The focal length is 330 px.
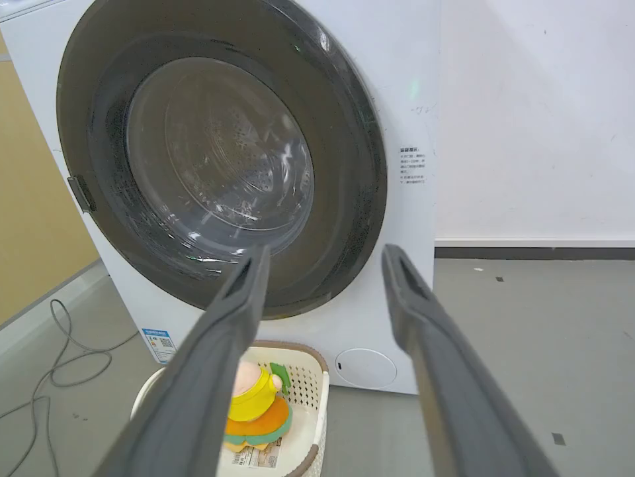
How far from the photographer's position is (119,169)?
1.674 feet

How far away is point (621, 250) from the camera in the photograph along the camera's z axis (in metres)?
0.88

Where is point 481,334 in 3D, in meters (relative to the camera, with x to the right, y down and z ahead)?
(0.383, 0.224, 0.753)

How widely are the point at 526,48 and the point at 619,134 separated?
0.32m

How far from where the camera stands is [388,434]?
58.7cm

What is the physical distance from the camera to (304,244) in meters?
0.49

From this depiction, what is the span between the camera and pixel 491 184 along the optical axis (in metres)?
0.88

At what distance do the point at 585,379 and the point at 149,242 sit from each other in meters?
0.86

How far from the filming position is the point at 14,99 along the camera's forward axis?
930 millimetres

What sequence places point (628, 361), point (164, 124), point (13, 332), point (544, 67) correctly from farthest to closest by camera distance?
point (13, 332) → point (544, 67) → point (628, 361) → point (164, 124)

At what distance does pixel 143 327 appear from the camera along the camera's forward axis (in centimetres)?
71.6

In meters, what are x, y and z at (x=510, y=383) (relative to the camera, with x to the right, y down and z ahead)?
(0.383, 0.288, 0.634)

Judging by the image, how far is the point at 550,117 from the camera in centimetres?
77.6

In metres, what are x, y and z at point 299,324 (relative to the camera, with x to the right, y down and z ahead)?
(-0.033, 0.155, 0.589)

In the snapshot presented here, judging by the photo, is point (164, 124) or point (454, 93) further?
point (454, 93)

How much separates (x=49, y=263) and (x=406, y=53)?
124.4cm

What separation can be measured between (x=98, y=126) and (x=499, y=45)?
839mm

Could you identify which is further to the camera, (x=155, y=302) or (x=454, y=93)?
(x=454, y=93)

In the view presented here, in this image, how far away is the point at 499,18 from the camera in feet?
2.33

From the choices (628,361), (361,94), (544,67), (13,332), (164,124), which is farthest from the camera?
(13,332)

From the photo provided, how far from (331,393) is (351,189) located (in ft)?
1.55

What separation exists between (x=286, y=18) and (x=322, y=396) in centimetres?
48.5

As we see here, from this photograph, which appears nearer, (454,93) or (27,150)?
(454,93)
